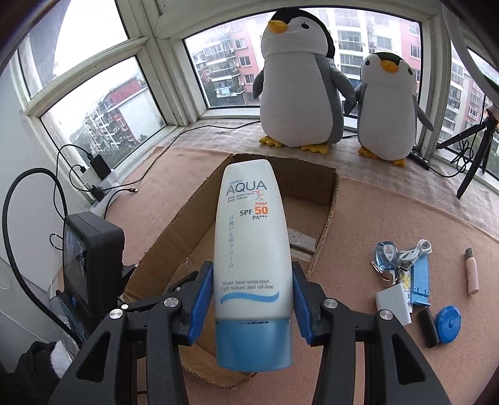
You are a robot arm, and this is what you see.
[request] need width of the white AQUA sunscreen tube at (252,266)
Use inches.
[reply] around 1.7 in
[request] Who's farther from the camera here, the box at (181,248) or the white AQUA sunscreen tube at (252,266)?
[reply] the box
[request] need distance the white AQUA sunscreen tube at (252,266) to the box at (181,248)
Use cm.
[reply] around 17.9 cm
